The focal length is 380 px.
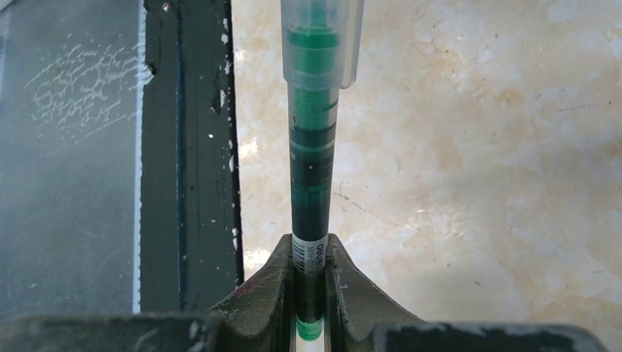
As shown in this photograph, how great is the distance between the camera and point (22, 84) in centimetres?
57.4

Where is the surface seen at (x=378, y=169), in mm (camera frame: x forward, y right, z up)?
(254, 46, 4)

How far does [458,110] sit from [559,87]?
0.06 m

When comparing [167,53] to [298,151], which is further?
[167,53]

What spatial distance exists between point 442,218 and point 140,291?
0.916 feet

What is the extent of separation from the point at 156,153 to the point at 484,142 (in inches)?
11.65

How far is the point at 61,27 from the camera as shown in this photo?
542mm

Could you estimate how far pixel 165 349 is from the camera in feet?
0.10

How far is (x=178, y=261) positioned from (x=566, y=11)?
1.085 feet

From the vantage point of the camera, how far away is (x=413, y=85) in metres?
0.25

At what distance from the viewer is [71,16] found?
0.53 meters

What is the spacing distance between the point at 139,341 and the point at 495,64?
0.810 ft

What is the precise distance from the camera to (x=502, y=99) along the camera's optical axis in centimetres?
22.1

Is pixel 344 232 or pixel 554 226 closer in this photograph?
pixel 554 226

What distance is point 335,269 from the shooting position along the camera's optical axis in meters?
0.10

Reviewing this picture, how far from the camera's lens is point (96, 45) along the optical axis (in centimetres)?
47.9

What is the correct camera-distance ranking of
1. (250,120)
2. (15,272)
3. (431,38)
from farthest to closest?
(15,272), (250,120), (431,38)

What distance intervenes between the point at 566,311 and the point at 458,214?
73mm

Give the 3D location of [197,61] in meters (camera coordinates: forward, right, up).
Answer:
(0.374, -0.110, 0.111)

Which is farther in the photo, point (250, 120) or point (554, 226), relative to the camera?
point (250, 120)

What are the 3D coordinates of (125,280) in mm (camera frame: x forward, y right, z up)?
(362, -178, -101)

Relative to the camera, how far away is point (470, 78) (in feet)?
0.77

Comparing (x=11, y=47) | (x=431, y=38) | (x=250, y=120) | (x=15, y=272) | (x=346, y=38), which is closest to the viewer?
(x=346, y=38)
